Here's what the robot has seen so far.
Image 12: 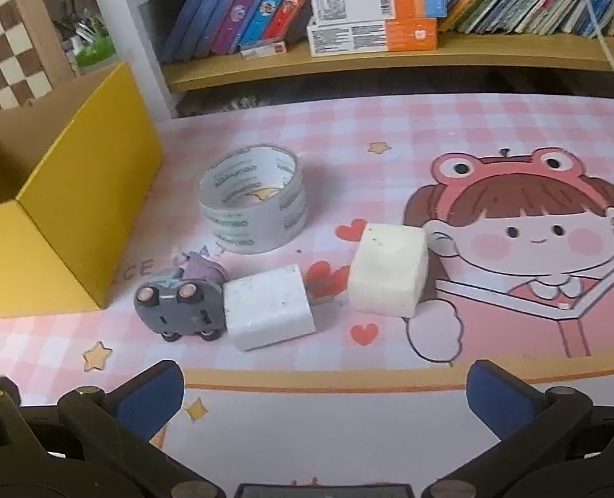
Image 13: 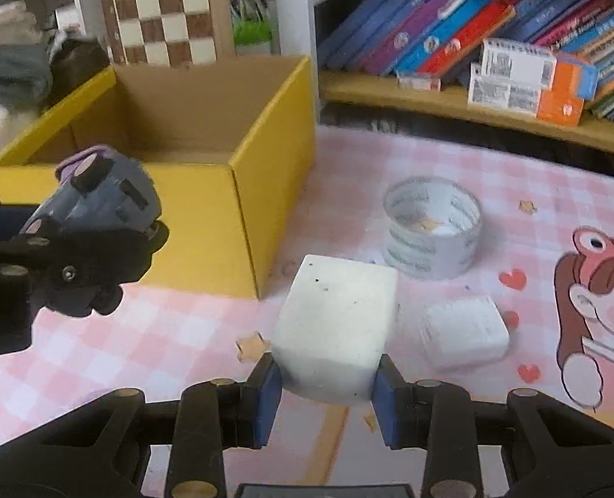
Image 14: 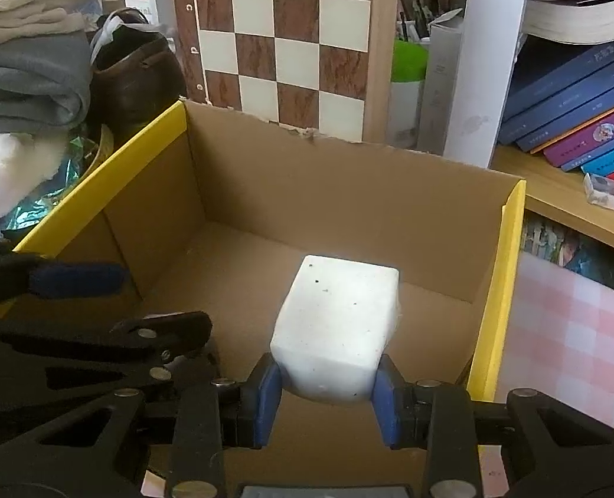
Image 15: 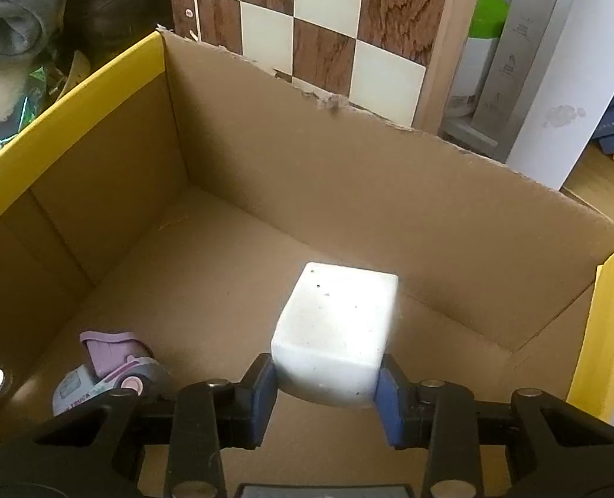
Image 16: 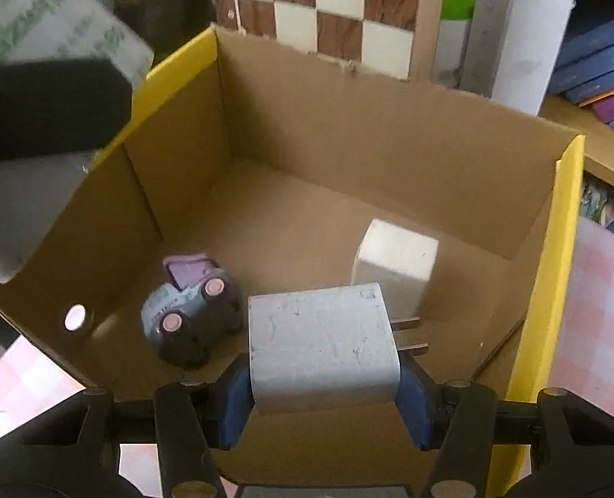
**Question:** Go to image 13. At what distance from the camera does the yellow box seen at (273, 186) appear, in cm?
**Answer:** 33.8

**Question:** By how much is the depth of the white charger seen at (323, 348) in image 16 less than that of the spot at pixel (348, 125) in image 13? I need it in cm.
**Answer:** 47.1

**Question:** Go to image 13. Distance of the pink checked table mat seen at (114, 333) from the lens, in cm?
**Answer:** 31.3

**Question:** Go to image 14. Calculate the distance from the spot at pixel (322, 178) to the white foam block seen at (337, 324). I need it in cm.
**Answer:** 16.6

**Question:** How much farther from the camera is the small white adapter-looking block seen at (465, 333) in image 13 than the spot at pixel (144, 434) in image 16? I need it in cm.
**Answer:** 17.9

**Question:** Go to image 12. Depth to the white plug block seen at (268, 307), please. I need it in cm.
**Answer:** 25.8

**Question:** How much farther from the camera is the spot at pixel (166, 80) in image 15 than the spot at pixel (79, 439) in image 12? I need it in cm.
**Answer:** 14.5

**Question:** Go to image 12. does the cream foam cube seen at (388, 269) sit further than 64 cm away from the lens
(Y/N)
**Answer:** N

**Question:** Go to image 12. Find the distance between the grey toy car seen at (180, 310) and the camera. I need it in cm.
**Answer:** 26.4

